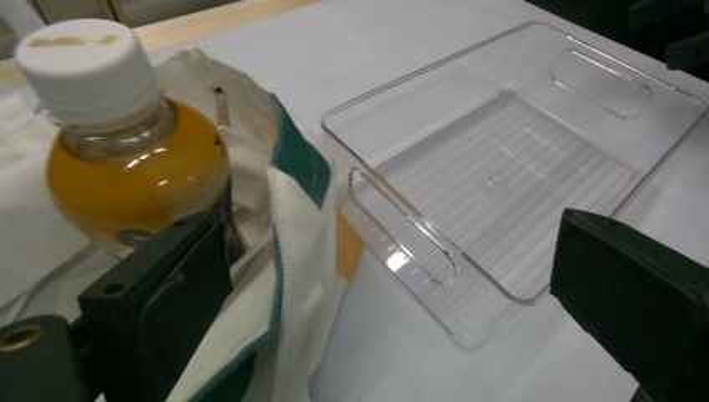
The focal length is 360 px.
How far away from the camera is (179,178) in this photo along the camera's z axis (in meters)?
0.119

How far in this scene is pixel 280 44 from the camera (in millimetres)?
413

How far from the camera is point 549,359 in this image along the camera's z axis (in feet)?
0.728

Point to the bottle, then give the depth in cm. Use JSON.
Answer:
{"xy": [126, 158], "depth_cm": 11.2}

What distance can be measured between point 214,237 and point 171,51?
1.262 feet

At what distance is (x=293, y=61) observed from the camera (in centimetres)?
39.5

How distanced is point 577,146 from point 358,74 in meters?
0.230

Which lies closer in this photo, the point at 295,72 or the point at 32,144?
the point at 32,144

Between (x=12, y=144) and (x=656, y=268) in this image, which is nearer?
(x=656, y=268)

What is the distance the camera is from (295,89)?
14.34 inches

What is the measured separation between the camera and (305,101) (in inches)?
13.96

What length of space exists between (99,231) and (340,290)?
0.141 meters

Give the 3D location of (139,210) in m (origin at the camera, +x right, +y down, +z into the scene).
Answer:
(-0.068, 0.003, 0.115)

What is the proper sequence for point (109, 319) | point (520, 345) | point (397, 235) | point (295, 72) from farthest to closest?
point (295, 72)
point (397, 235)
point (520, 345)
point (109, 319)

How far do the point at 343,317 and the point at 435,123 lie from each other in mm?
211

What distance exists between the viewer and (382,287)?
24.2cm

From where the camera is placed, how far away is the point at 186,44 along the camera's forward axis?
1.304ft

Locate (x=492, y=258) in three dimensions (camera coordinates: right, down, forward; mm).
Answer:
(100, 42, 262)
